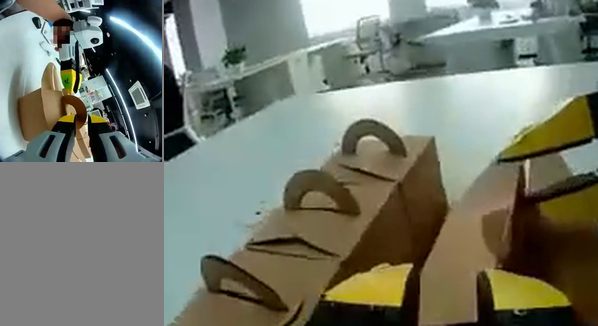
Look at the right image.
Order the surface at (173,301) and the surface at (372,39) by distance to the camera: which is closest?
surface at (173,301)
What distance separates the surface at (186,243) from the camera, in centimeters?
43.7
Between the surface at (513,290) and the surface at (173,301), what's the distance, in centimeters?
37.9
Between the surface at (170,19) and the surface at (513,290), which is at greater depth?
surface at (170,19)
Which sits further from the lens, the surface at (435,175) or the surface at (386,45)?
surface at (386,45)
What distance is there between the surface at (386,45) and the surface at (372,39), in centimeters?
21.2
